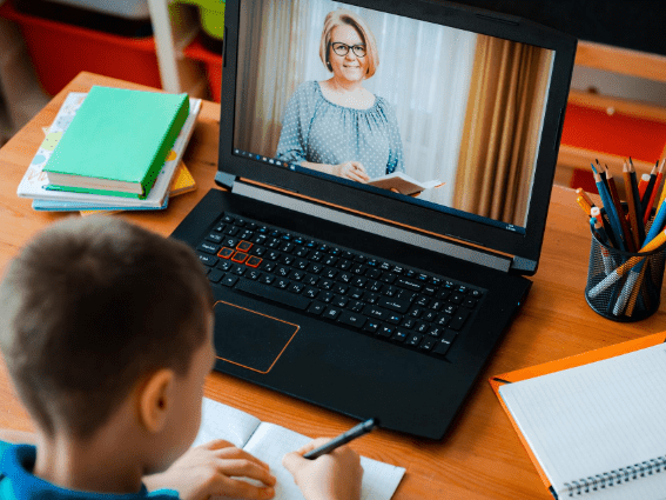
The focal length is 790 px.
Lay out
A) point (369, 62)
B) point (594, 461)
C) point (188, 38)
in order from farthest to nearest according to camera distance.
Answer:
point (188, 38) > point (369, 62) > point (594, 461)

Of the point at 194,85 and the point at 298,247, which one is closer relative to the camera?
the point at 298,247

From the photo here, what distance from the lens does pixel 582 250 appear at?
1.03 metres

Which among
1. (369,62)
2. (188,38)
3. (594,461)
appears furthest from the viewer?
(188,38)

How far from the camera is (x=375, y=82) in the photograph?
0.95 metres

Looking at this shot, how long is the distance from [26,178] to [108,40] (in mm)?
1065

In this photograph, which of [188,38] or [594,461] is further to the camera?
[188,38]

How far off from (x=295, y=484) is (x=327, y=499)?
5 cm

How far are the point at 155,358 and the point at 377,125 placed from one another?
0.49 m

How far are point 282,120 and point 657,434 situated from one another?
22.7 inches

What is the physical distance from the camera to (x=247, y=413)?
837 millimetres

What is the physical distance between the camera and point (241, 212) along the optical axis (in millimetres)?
1067

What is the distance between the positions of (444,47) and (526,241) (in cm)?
25

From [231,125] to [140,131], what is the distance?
151 mm

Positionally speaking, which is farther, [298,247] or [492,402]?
[298,247]

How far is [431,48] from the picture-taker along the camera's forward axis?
0.92 m

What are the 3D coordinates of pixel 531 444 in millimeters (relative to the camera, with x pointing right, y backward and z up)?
(198, -785, -193)

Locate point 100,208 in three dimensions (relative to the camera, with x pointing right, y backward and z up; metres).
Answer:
(-0.31, -1.08, 0.06)

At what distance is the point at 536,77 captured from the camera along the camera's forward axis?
869 mm

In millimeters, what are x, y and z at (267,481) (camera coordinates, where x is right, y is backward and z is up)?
(-62, -751, -219)

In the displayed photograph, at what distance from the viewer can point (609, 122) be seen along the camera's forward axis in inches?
72.8

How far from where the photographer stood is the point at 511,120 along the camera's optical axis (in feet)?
2.93

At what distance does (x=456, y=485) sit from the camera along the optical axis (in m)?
0.77
